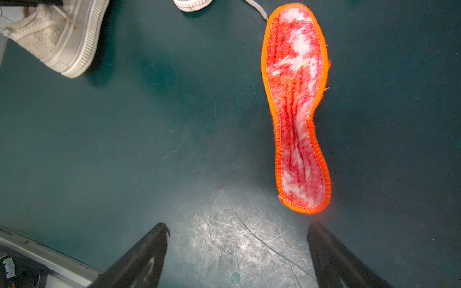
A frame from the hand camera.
### Drawing a vertical line through the orange-edged red-and-white insole at (295,64), how many of the shoe at (58,33) and the orange-edged red-and-white insole at (295,64) lie strictly to its right in the picture: none or one?
A: none
B: one
A

### To get the shoe at (58,33) sliding away from the orange-edged red-and-white insole at (295,64), which side of it do I hit, right or left, camera view?
A: left
B: right
B

